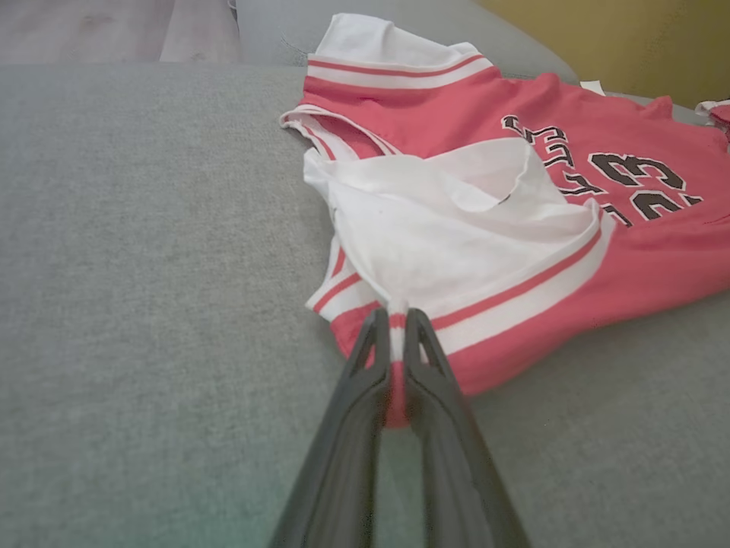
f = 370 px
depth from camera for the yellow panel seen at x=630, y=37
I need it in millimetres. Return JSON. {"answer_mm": 602}
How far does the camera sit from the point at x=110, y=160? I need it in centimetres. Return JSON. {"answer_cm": 19.0}
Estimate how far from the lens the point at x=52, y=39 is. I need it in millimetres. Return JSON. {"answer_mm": 1292}
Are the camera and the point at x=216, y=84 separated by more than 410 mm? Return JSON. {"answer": false}
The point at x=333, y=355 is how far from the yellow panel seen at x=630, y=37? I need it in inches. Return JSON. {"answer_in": 31.3}
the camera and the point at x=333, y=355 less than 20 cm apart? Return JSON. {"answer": true}
